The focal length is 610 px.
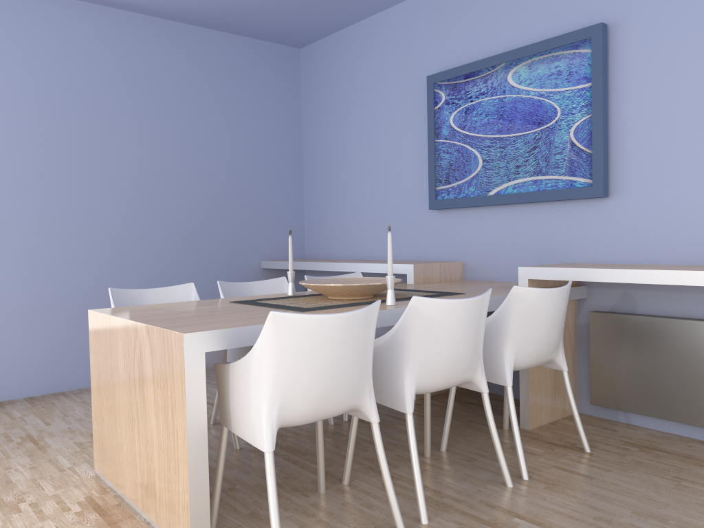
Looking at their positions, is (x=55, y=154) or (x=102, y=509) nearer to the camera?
(x=102, y=509)

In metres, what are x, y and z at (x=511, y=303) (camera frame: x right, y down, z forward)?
(0.67, 0.17, 2.56)

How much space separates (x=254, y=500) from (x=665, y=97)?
2.66 meters

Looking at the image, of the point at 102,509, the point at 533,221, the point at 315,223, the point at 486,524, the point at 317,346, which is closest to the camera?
the point at 317,346

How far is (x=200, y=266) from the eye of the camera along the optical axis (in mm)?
4818

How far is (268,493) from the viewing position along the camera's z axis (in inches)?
71.5

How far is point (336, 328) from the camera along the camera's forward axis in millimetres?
1883

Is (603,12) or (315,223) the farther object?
(315,223)

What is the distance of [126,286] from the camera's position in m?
4.46

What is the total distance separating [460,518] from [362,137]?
3.24 m

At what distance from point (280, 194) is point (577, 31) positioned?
2791 millimetres

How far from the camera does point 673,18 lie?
9.68 feet

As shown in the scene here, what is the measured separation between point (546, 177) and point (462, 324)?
60.7 inches

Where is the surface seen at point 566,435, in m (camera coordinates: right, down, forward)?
(1.07, 0.86, 3.04)

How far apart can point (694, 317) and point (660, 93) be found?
111 centimetres

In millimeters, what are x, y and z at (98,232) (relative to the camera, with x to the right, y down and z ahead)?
(-1798, -222, 4327)

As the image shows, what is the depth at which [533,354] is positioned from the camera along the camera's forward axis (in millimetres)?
2650

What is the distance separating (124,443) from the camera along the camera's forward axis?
7.75ft

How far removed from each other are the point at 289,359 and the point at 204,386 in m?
0.31

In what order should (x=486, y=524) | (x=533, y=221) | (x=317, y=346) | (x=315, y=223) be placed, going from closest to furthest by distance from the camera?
(x=317, y=346) → (x=486, y=524) → (x=533, y=221) → (x=315, y=223)

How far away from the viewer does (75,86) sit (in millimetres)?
4211

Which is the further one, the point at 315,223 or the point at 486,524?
the point at 315,223

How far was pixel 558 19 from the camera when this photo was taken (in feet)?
11.2
